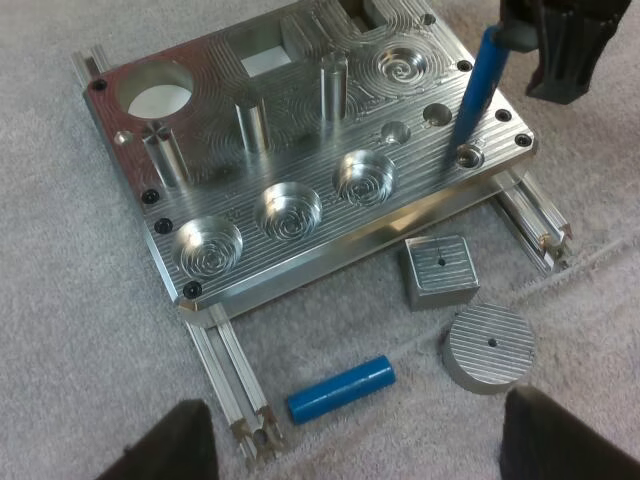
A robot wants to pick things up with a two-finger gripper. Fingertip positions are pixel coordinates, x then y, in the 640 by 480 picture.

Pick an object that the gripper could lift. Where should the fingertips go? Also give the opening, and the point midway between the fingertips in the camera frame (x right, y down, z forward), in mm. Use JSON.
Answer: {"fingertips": [[414, 356], [551, 350]], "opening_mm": 85, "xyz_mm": [93, 63, 377]}

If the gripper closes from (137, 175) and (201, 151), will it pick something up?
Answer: Yes

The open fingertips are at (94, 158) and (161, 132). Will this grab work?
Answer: No

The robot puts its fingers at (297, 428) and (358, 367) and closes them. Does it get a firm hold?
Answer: No

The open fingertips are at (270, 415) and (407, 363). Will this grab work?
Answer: No

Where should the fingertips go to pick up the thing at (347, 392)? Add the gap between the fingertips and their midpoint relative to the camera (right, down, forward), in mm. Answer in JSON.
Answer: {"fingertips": [[328, 361], [355, 422]], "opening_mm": 40, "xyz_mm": [6, 85, 369]}

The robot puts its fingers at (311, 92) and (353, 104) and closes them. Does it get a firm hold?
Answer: Yes

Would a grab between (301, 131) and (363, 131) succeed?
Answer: No

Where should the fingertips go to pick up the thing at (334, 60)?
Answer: [[302, 97], [363, 97]]

